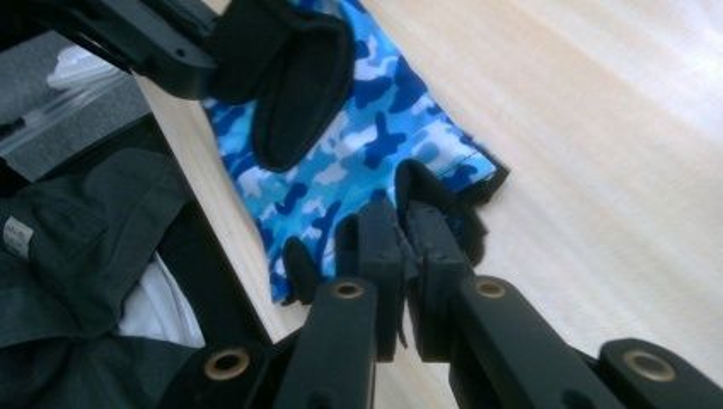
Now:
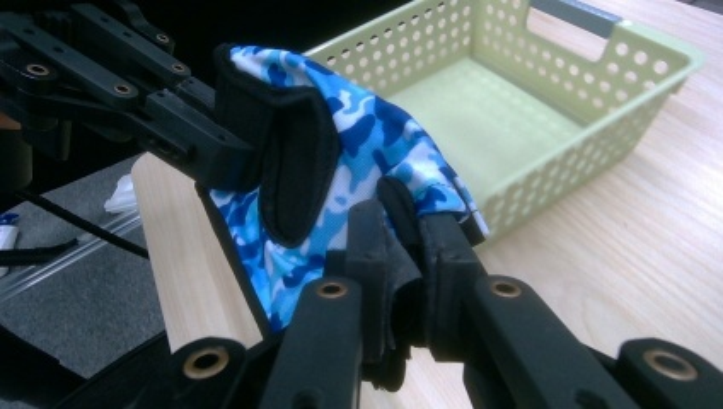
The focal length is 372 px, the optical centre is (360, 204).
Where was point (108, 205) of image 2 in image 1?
[51, 80]
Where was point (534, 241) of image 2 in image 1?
out of view
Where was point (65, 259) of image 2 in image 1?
[14, 140]
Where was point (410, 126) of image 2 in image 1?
moved
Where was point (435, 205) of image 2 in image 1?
moved
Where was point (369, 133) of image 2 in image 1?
moved
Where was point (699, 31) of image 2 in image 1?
out of view
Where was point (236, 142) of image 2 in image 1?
moved
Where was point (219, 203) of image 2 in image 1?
moved
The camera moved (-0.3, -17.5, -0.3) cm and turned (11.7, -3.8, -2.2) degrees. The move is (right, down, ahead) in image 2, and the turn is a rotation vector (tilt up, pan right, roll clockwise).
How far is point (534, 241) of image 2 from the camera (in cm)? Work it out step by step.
Match in image 1: out of view, so can't triangulate
Depth ≈ 26.7 cm
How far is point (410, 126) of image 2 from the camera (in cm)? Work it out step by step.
Match in image 1: it moved, so can't triangulate
Depth ≈ 9.4 cm
